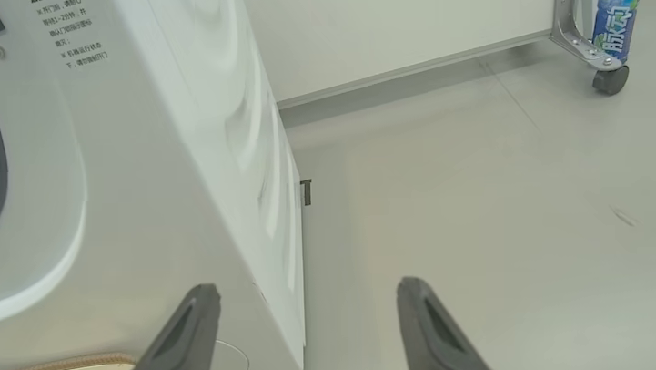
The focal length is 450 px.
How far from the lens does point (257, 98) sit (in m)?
0.60

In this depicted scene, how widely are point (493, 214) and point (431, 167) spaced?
0.533 ft

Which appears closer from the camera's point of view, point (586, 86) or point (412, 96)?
point (586, 86)

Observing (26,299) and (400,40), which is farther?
(400,40)

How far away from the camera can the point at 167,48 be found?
321 millimetres

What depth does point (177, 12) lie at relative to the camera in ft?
1.16

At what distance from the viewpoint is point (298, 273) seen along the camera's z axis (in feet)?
1.98

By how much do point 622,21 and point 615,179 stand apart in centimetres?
36.3

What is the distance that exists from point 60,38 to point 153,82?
5.7 centimetres

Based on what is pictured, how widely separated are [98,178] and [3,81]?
0.09m

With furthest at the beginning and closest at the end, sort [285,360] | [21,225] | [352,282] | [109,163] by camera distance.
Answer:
[352,282] > [285,360] > [21,225] > [109,163]

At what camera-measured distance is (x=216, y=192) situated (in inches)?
14.09

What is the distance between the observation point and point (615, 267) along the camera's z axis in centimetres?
55.7

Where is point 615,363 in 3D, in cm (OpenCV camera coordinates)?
(30.1, 18.6, 46.4)

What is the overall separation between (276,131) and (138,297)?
0.35 m

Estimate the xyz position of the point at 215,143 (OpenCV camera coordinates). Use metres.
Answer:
(-0.095, -0.034, 0.381)

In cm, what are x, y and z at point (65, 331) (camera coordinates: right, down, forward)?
(-27.2, 15.0, 44.1)

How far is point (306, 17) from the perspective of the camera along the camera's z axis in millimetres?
883

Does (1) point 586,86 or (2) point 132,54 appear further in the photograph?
(1) point 586,86

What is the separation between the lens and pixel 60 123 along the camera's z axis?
32.1cm

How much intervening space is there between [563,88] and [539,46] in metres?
0.20

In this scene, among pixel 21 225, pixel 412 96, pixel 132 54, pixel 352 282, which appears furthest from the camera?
pixel 412 96

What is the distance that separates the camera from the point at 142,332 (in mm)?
446
